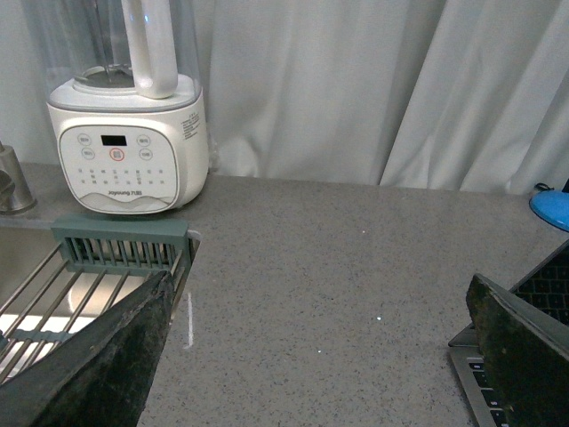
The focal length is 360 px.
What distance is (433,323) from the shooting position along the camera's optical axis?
408mm

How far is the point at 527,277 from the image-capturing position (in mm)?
266

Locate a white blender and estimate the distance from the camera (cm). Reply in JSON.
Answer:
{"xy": [129, 124], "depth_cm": 44.2}

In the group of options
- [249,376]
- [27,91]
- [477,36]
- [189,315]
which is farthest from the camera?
[27,91]

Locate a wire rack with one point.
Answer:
[81,285]

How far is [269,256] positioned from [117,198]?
9.03 inches

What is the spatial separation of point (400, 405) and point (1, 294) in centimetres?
49.8

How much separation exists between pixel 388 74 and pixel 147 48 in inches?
14.22

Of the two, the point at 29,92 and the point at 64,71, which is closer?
the point at 64,71

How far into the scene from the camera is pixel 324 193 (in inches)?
25.54

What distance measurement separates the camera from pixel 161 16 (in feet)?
1.351

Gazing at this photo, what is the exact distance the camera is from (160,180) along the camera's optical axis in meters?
0.490

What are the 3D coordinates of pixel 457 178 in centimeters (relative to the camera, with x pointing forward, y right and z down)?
(68.6, 33.7, -7.7)

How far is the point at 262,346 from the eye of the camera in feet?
1.207

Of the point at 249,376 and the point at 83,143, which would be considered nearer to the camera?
the point at 249,376

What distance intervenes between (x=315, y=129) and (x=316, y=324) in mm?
354

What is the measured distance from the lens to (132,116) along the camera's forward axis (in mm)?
443

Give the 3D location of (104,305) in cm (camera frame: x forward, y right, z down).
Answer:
(49.8, -25.4, 12.3)

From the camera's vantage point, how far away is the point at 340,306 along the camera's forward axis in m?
0.420
